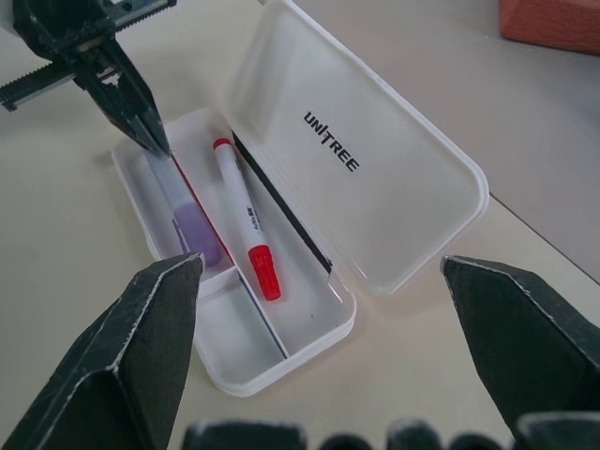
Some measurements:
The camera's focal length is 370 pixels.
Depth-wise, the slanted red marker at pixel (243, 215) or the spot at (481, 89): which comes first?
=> slanted red marker at pixel (243, 215)
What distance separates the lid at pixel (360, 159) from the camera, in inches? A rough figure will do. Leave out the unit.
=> 8
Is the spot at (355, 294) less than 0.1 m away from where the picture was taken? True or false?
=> false
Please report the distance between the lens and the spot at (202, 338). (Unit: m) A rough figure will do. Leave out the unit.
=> 0.20
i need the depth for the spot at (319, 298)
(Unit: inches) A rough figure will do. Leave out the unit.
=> 8
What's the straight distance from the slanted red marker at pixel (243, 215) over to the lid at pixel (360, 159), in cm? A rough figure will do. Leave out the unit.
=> 8
